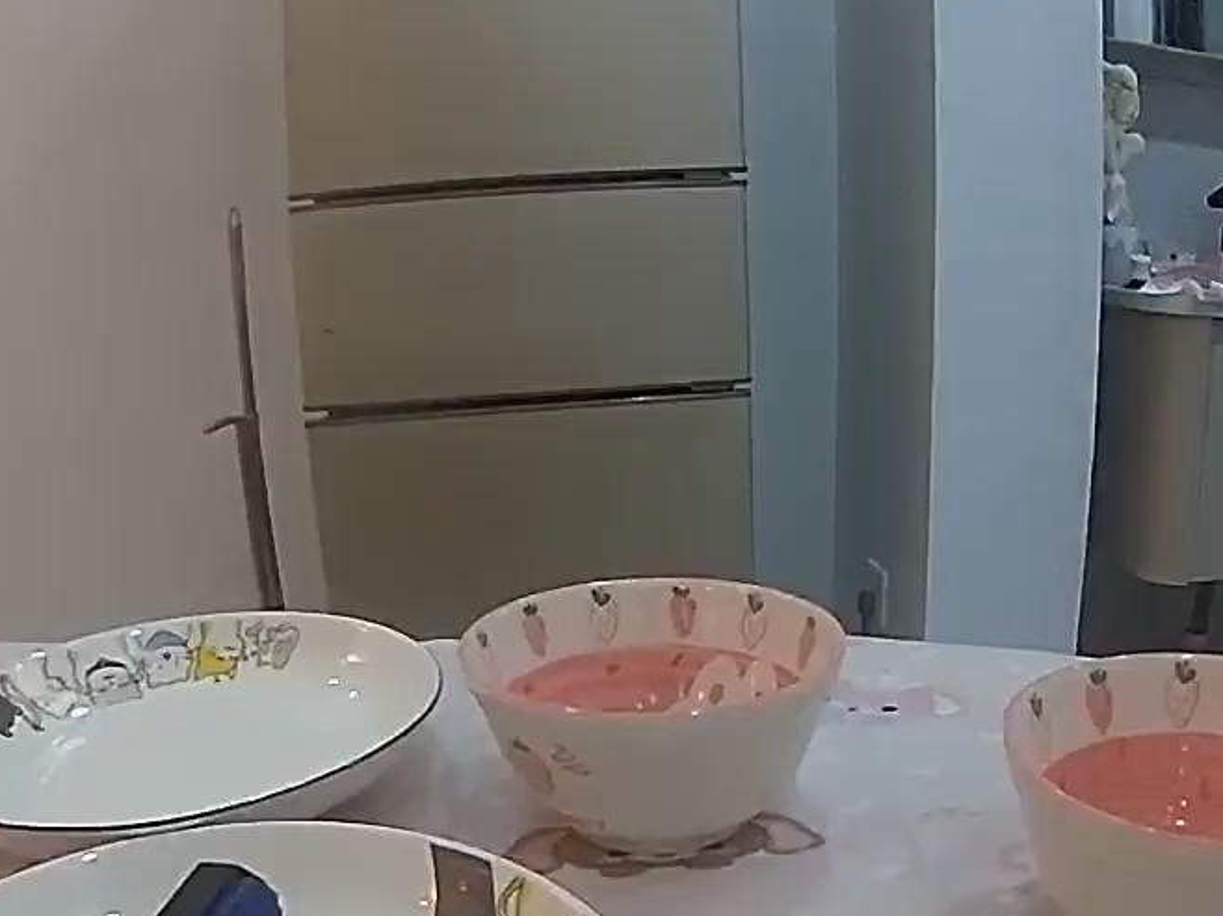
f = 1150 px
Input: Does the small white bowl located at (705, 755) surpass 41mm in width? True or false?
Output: True.
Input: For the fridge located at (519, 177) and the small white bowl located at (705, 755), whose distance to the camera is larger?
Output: The fridge.
